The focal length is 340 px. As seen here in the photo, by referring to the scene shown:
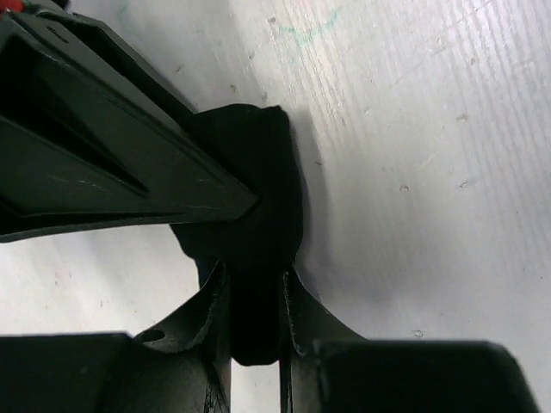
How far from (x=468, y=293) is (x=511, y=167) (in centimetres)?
5.2

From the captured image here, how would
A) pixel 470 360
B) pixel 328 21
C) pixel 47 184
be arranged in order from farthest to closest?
pixel 328 21
pixel 47 184
pixel 470 360

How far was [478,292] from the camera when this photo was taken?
5.20 inches

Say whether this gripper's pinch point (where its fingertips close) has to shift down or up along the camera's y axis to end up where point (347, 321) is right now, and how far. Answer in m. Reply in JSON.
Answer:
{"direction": "down", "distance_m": 0.028}

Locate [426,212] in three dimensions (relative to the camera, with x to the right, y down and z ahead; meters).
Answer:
(0.057, 0.001, 0.131)

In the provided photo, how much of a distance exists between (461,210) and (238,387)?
152 millimetres

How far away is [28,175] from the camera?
0.325 ft

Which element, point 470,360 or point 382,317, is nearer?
point 470,360

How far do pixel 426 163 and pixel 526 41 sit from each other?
48mm

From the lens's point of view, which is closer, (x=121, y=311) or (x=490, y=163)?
(x=490, y=163)

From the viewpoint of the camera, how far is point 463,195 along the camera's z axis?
4.92 inches

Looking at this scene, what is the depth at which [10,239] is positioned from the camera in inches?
4.12

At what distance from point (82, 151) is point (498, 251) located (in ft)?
0.48

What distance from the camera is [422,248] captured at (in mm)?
135

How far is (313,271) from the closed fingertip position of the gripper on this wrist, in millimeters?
24

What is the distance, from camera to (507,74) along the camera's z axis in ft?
0.36

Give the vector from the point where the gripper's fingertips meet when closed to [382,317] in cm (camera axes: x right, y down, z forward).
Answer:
(5.3, 2.4, 0.1)

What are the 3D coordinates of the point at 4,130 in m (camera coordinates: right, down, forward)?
(-0.075, -0.021, 0.090)

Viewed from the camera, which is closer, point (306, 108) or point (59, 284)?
point (306, 108)

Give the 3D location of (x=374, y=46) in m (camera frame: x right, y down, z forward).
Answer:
(0.034, -0.060, 0.122)

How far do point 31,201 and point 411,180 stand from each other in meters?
0.13

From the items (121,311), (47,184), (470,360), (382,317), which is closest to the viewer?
(470,360)

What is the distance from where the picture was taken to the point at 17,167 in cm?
9.7

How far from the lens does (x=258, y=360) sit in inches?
5.34

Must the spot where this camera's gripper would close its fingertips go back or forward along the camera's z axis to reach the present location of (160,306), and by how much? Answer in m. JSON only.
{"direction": "forward", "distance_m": 0.046}

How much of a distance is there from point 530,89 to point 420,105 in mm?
34

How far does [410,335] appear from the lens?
14.7 cm
